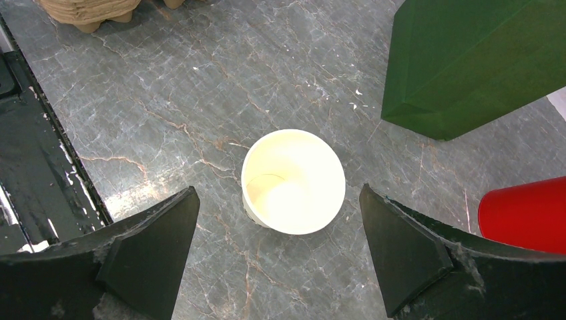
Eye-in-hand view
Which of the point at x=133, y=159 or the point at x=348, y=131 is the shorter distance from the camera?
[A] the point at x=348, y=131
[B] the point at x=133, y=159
B
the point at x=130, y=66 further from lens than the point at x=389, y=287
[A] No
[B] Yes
B
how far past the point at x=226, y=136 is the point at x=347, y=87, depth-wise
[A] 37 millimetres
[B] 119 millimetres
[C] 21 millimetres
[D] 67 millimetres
D
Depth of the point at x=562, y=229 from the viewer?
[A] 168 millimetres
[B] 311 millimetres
B
